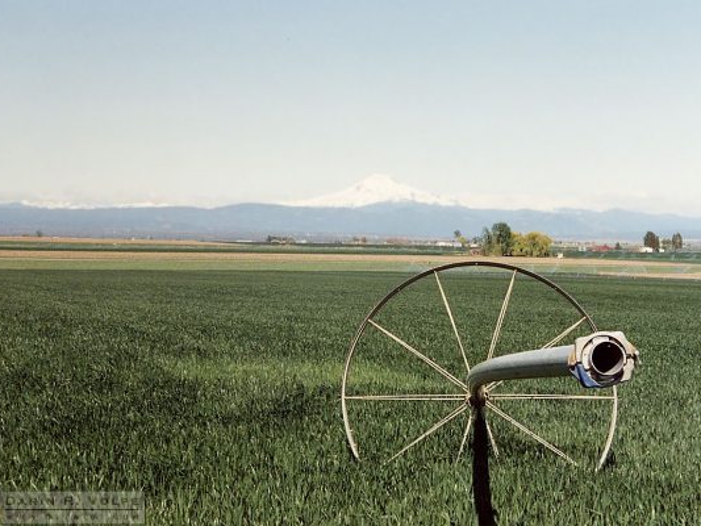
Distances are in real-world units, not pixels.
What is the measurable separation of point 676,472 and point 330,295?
40.2 meters

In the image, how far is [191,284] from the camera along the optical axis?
193ft

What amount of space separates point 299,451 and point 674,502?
13.7 feet

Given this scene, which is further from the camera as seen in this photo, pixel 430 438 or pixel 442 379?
pixel 442 379

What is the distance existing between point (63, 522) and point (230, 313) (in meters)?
25.5

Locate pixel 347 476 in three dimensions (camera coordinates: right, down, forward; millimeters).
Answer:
(-28, 2287, 8438)

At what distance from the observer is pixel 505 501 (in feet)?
24.9

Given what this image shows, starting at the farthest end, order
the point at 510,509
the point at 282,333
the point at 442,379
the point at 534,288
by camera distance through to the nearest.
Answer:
the point at 534,288, the point at 282,333, the point at 442,379, the point at 510,509

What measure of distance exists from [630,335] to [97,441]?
68.3ft

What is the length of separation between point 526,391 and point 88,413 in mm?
7698

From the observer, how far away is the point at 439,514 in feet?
23.7

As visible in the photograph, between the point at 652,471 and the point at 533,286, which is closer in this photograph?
the point at 652,471

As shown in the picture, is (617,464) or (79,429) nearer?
(617,464)

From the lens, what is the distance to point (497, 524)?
23.2 feet

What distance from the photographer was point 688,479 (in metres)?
8.59

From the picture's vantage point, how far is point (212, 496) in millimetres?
7807

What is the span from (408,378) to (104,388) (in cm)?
583

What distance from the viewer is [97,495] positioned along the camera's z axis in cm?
793

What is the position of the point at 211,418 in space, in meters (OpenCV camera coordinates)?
(-2.02, 2.26, 11.48)

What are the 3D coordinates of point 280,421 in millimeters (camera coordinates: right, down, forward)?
(-987, 2246, 11185)

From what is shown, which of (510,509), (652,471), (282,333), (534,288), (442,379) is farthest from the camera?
(534,288)

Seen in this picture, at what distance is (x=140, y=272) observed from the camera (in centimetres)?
7958

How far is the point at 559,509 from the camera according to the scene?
7296 mm
